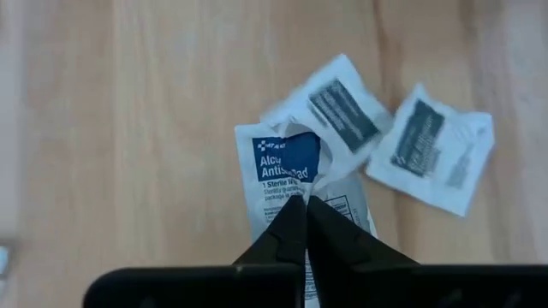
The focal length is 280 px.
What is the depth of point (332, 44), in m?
0.146
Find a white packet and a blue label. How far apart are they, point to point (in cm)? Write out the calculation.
White packet: at (429, 157), depth ≈ 13.7 cm
Blue label: at (286, 155), depth ≈ 13.6 cm
Difference in the image plane ≈ 7.1 cm
Depth difference = 13.7 - 13.6 = 0.1 cm
Distance = √(difference in the image plane² + depth difference²) = √(7.1² + 0.1²) = 7.1 cm
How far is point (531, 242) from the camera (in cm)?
13.7
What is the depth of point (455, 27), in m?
0.149
